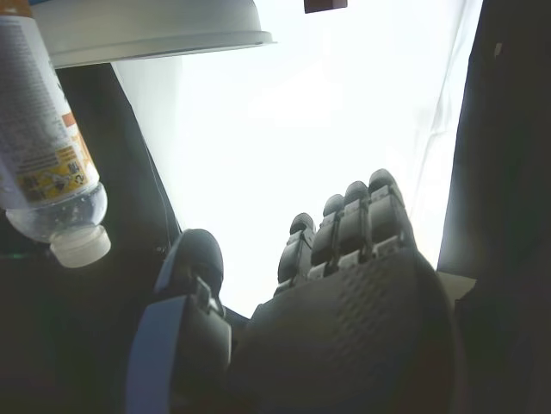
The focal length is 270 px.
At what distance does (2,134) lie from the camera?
15.6 cm

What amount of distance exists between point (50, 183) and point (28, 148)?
2.4 centimetres

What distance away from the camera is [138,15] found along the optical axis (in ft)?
0.67

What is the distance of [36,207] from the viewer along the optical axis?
0.18 meters

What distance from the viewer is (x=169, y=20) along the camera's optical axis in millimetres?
209

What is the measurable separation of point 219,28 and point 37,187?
0.18 m

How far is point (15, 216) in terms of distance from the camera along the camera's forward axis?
0.18 m

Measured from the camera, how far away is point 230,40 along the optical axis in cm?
23.1

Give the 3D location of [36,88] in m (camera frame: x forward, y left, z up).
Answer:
(0.161, 0.161, 0.076)

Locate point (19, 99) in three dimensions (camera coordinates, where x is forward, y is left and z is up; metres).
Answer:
(0.155, 0.166, 0.067)

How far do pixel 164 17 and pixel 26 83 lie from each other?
0.11m

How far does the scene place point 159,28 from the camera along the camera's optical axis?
20.9 centimetres

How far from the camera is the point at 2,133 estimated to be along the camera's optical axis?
0.15 metres

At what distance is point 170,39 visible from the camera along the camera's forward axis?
21.2 cm

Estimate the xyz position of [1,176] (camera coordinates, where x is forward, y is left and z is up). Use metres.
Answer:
(0.164, 0.187, 0.021)
